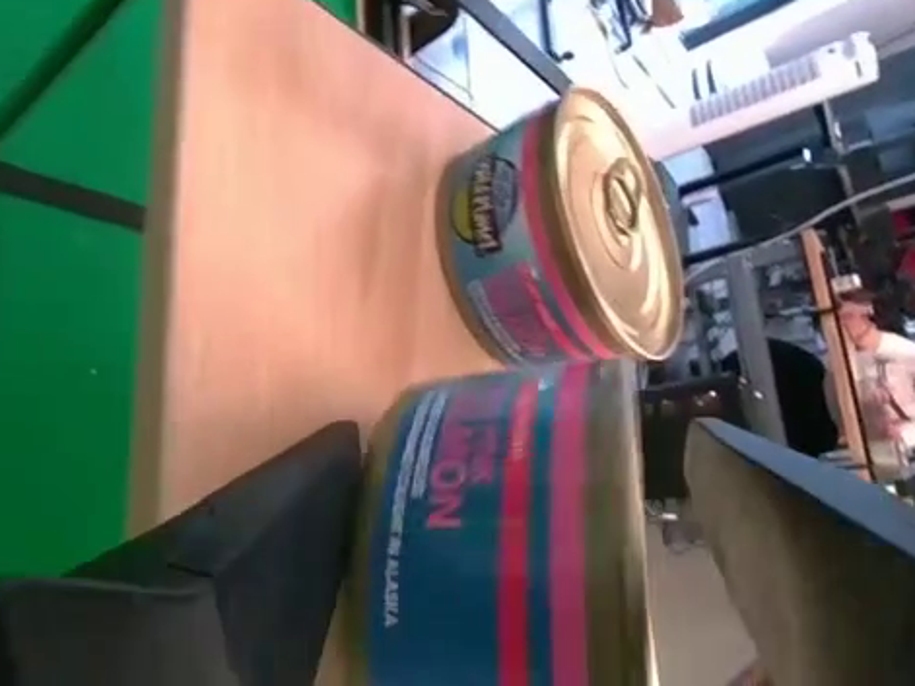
Quick one: lateral offset from the jaws to the can at column 558, row 238?

Right 11 millimetres.

Estimate how much forward motion is left before the fingertips draw level with the blue-and-red salmon label at column 513, row 288.

Approx. 73 millimetres.

From the tips of the fingers, how far forward along the approach axis is the can at column 558, row 238?

Approx. 68 millimetres.

